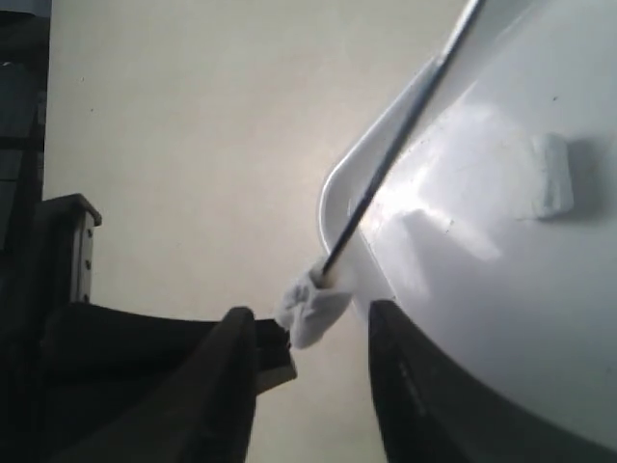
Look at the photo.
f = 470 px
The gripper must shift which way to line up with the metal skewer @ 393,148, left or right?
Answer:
right
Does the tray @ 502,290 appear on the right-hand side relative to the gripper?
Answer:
yep
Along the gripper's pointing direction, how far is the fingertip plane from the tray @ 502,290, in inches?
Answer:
~2.2 inches
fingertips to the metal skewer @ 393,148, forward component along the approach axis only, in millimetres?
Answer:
~114 millimetres
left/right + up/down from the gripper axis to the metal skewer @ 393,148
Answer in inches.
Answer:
1.6 inches to the right; 1.0 inches up
